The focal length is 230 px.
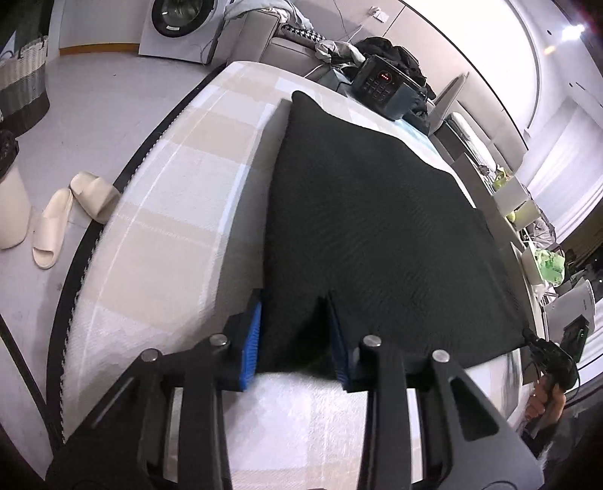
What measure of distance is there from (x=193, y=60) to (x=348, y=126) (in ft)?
6.289

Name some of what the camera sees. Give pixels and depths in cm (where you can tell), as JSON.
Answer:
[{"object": "table", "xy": [169, 225], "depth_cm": 14.0}, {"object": "washing machine", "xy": [176, 26]}, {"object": "keypad", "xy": [381, 83], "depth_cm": 82.0}, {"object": "garment", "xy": [377, 234], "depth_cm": 21.2}]

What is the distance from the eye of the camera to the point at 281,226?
0.163 m

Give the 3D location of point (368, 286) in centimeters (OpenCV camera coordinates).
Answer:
(5.7, 3.8, 17.2)

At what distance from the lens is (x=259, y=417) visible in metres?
0.104

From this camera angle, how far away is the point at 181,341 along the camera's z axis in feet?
0.355

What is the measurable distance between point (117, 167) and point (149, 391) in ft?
3.469

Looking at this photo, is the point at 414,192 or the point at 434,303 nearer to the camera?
the point at 434,303

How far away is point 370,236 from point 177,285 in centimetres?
16.3

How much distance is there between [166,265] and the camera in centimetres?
12.6

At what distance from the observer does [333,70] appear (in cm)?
118.5

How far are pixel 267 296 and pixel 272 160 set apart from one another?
15.5 cm

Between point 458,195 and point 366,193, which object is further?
point 458,195

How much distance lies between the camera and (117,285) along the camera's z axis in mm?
102

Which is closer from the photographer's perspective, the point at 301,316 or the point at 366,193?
the point at 301,316

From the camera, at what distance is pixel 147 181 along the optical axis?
0.480 ft

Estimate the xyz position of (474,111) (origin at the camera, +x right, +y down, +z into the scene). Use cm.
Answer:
(269.5, -190.1, 231.0)

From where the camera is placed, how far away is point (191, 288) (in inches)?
5.00
